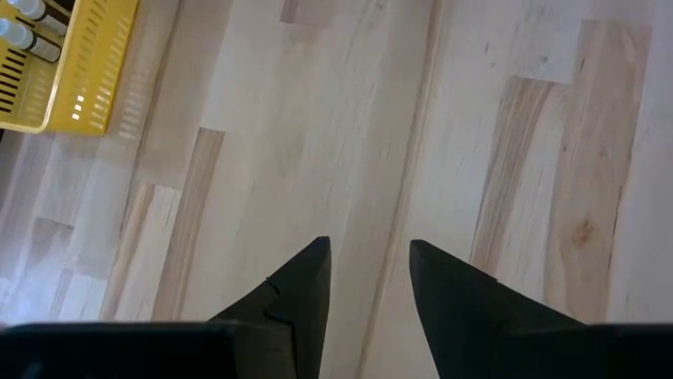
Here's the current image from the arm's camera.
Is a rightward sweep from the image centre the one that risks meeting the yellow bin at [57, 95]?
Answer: no
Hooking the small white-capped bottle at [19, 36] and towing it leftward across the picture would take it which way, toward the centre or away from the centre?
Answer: away from the centre
